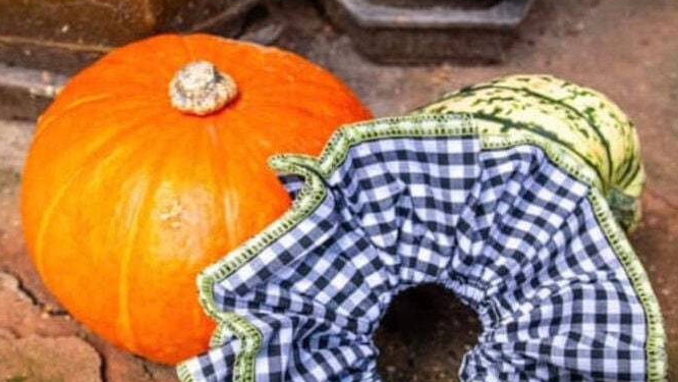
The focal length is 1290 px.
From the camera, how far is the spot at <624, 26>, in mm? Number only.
756
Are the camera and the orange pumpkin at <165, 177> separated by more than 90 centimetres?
nope
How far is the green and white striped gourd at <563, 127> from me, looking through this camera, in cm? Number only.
53.0
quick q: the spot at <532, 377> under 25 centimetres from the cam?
nope
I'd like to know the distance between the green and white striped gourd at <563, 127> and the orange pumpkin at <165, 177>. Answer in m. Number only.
0.163
